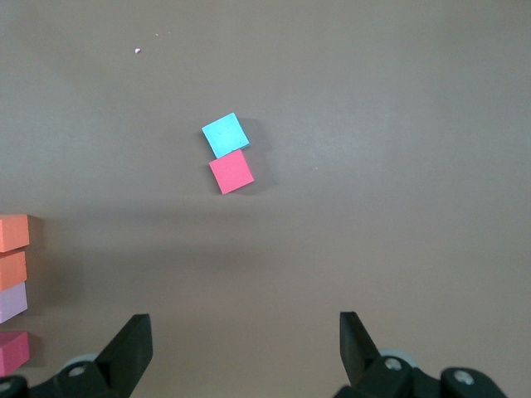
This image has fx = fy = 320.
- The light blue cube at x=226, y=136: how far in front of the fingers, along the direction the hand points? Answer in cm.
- 39.6 cm ahead.
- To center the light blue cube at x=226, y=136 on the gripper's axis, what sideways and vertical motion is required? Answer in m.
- The gripper should go 0.055 m to the left and 0.123 m up.
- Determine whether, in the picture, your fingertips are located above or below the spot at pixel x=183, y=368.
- In the picture, the fingertips are above the spot at pixel x=183, y=368.
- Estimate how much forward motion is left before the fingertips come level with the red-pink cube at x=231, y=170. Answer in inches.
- About 15.6 in.
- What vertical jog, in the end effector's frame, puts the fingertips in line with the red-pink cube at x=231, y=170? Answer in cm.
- The up/down offset of the red-pink cube at x=231, y=170 from the tool axis, in the gripper's own frame, is 6.6 cm up.
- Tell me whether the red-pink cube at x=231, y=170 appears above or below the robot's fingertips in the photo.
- In the photo, the red-pink cube at x=231, y=170 is above the robot's fingertips.
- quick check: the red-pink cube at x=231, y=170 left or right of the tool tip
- Hmm, left.
